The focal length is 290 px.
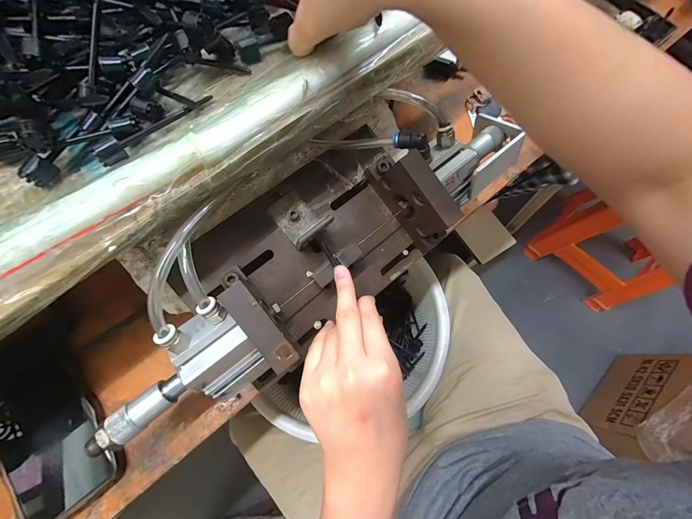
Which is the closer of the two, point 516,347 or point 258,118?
point 258,118

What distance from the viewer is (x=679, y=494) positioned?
152 millimetres

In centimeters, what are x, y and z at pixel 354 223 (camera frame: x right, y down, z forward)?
(1.0, -3.7, 29.8)

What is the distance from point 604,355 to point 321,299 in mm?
1217

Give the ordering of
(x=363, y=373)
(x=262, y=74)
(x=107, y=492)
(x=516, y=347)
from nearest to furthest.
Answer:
(x=363, y=373) → (x=262, y=74) → (x=107, y=492) → (x=516, y=347)

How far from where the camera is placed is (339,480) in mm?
186

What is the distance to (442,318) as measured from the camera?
489mm

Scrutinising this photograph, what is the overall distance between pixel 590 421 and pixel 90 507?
116.1 cm

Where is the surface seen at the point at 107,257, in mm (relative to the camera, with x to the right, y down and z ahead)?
(-151, -2, 185)

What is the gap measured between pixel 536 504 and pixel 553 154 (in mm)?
245

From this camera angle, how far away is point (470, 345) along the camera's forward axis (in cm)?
43.6

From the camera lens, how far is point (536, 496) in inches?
8.16

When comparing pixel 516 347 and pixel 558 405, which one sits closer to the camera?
pixel 558 405

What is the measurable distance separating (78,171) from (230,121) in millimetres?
109

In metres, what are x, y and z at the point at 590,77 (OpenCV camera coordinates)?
(0.134, -0.099, 0.159)

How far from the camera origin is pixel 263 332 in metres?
0.203

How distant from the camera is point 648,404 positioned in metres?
0.774

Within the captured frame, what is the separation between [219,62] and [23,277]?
0.643 ft

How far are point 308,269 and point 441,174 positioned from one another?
0.149 metres

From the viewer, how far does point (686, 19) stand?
1.573 ft

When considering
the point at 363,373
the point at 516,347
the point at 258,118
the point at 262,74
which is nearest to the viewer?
the point at 363,373

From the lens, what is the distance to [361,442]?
0.590 ft
